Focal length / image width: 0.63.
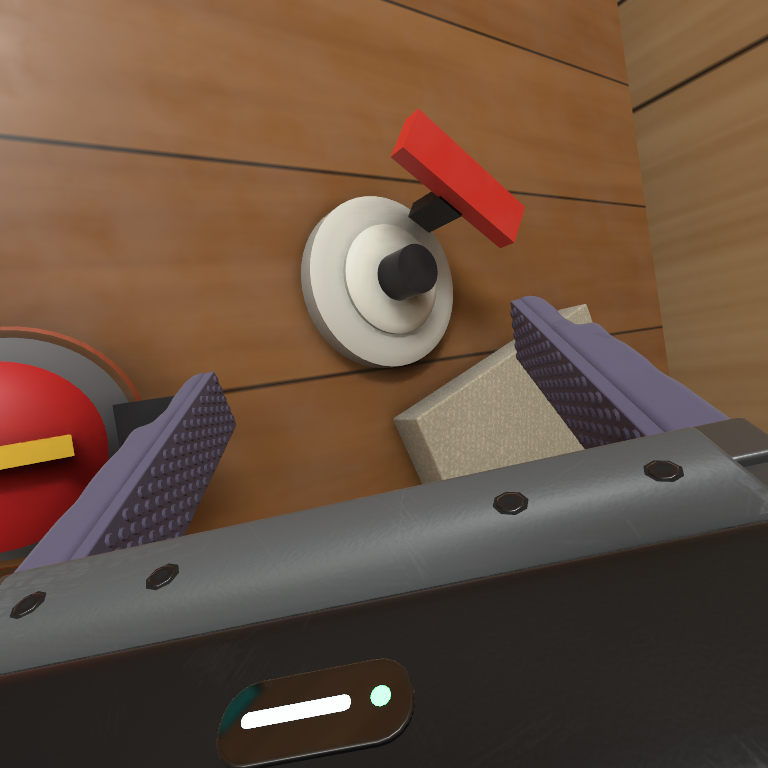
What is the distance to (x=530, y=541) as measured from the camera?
61mm

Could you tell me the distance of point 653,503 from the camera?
0.062 metres

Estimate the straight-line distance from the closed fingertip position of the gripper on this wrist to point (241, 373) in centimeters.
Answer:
14.1

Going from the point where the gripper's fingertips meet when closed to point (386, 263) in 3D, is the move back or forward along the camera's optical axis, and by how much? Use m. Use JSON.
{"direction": "forward", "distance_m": 0.137}

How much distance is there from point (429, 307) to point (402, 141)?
0.359ft

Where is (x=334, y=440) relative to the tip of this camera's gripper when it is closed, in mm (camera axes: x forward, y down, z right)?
(147, 45, -27)

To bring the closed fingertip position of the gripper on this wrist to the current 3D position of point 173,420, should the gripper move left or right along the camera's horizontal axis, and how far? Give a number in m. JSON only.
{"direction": "left", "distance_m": 0.058}

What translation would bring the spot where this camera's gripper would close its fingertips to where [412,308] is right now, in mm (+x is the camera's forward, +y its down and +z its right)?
(159, -46, 26)

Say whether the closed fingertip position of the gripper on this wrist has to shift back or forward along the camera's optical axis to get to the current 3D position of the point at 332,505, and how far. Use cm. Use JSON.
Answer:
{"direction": "back", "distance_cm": 10.9}

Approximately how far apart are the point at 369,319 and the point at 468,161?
119mm

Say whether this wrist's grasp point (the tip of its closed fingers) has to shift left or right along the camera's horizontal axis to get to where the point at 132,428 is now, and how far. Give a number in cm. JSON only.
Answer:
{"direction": "left", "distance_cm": 10.1}

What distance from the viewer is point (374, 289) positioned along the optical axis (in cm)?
32.8

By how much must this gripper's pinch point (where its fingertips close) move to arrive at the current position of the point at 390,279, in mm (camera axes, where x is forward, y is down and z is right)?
(134, -61, 10)

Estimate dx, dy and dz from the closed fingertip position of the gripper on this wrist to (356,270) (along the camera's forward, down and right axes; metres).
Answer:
(0.136, -0.067, -0.012)

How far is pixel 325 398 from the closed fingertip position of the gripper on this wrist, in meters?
0.150

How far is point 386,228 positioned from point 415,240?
2.5cm

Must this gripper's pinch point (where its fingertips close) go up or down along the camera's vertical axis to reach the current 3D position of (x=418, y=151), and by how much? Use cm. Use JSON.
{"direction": "up", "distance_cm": 13.1}

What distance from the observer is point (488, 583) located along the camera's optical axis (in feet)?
0.185

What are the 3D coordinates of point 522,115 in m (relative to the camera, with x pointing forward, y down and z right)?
(0.461, -0.250, 0.129)

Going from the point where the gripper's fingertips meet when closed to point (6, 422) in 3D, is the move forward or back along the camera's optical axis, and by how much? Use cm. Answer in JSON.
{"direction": "back", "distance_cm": 4.4}
